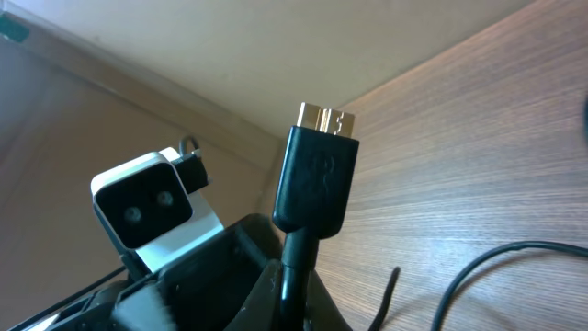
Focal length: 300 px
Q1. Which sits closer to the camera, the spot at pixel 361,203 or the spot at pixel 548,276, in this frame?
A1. spot at pixel 548,276

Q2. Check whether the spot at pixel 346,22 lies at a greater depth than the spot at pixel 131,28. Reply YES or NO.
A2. NO.

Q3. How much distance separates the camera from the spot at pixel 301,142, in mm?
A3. 81

